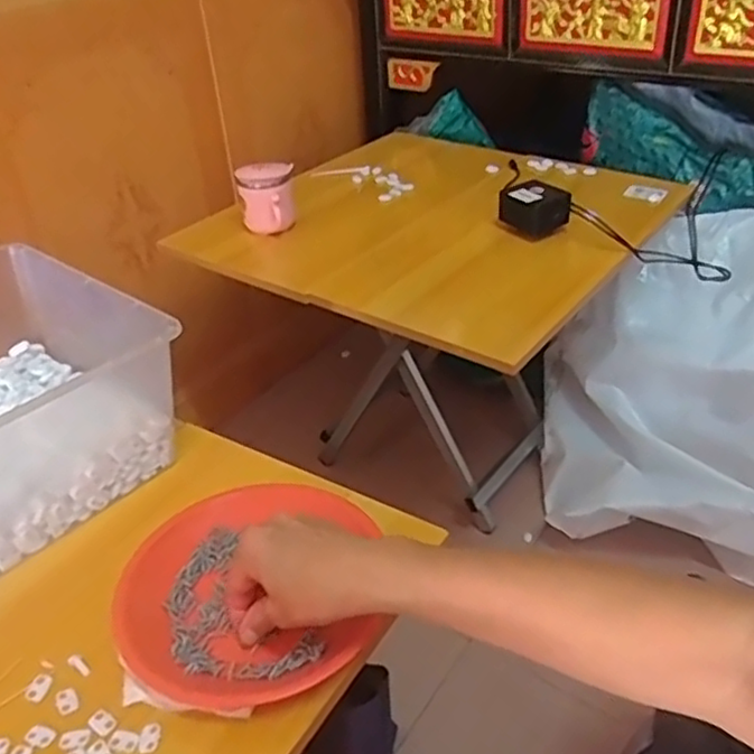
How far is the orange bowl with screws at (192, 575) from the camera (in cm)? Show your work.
Edges: (111, 620), (385, 620)
Actual size ≈ 20.1 cm
Apparent size = 385 − 111 = 274 px
Focal length ≈ 730 px
Depth = focal length × actual size ÷ apparent size = 730 × 20.1 ÷ 274 = 53.6 cm
